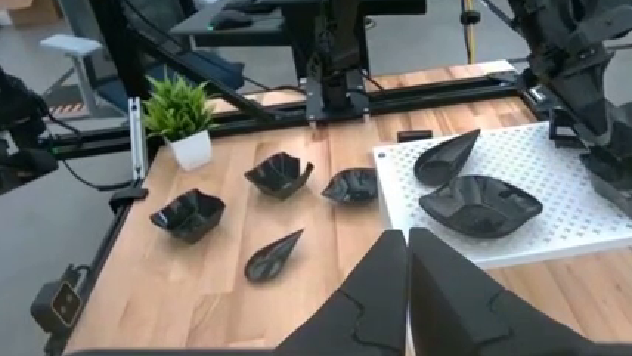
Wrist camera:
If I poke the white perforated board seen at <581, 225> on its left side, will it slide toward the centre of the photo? No
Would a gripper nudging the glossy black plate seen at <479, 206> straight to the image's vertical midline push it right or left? Left
